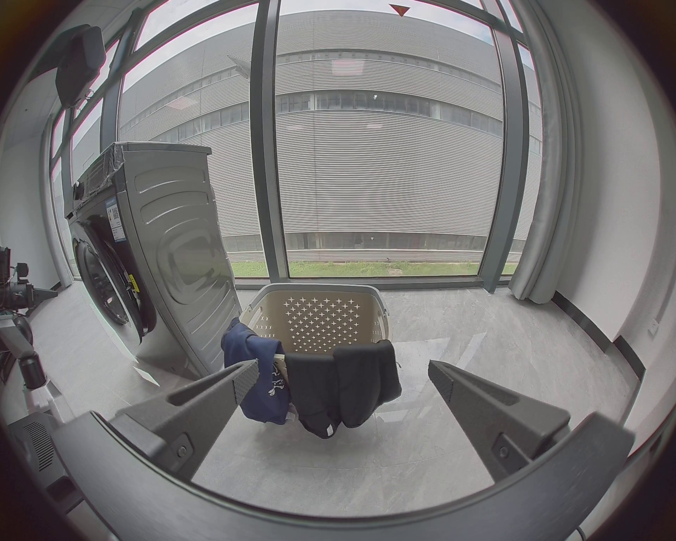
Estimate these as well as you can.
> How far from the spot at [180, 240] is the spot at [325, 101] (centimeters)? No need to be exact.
About 94 cm apart.
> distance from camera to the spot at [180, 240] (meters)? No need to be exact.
Around 0.45 m.
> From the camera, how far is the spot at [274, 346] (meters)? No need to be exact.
Maybe 0.36 m.
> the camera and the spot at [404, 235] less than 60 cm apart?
no
